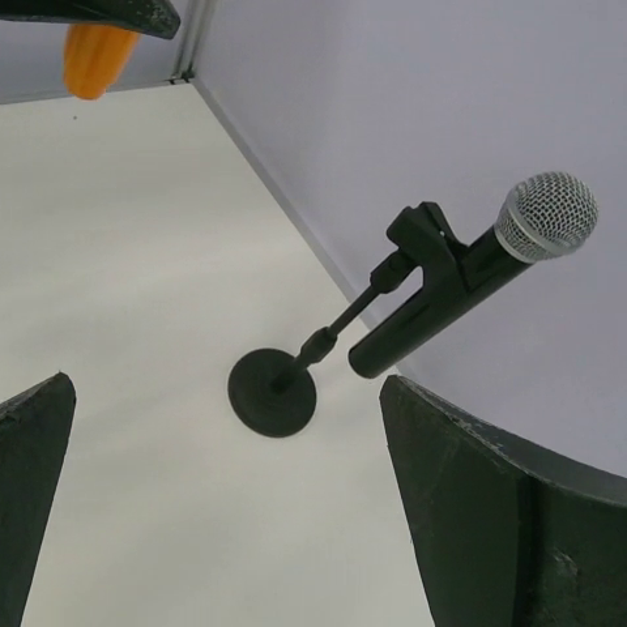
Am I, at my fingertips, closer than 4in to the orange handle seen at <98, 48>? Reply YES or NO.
NO.
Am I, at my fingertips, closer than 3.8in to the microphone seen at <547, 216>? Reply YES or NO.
NO.
